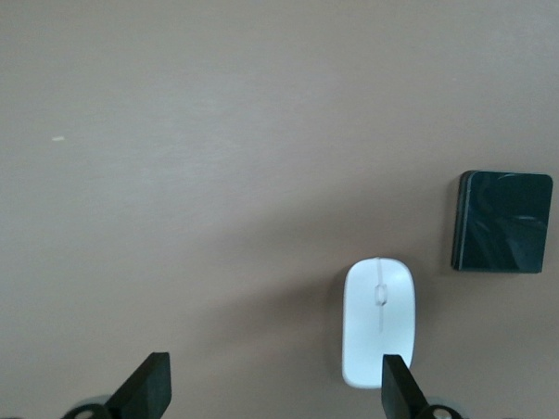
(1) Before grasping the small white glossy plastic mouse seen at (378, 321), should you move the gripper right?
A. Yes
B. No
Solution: A
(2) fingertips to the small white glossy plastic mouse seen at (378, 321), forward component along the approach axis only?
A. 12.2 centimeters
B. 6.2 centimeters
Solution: A
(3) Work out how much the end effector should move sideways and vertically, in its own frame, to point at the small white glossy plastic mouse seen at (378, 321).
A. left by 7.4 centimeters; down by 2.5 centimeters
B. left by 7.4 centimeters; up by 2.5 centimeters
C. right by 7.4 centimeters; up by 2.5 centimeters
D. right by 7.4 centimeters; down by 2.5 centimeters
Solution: D
